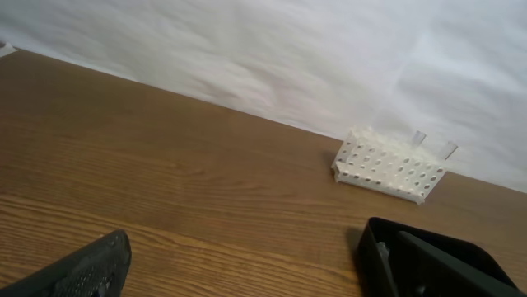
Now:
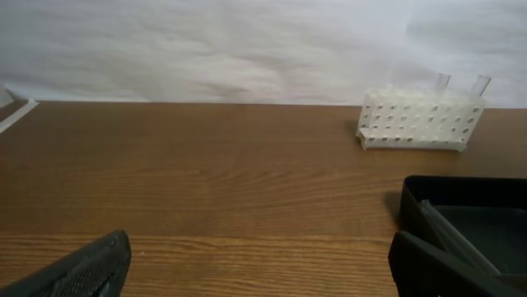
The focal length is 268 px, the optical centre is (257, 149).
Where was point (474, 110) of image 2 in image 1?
[438, 170]
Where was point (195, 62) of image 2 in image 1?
[196, 56]
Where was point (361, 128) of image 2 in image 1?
[337, 161]
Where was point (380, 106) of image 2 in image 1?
[360, 146]
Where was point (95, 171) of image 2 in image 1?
[66, 138]
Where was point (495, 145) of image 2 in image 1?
[447, 206]
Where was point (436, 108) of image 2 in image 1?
[407, 160]
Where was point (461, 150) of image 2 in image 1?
[419, 203]
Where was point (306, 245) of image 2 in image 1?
[267, 262]
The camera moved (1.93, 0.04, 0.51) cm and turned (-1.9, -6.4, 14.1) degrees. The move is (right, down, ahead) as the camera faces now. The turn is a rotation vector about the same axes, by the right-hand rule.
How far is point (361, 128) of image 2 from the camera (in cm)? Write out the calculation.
Same point in image 1: (337, 161)
Lens distortion: small
With the camera's turn undone = (337, 161) rotated by (1.9, 6.4, -14.1) degrees = (370, 128)
Shift in x = 370 - 361 = 9 px, too small to triangulate
Depth ≈ 46.6 cm
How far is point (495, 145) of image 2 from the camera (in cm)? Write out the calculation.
Same point in image 1: (447, 206)
Lens distortion: small
With the camera's turn undone = (447, 206) rotated by (1.9, 6.4, -14.1) degrees = (503, 146)
Shift in x = 503 - 495 = 8 px, too small to triangulate
Depth ≈ 48.0 cm
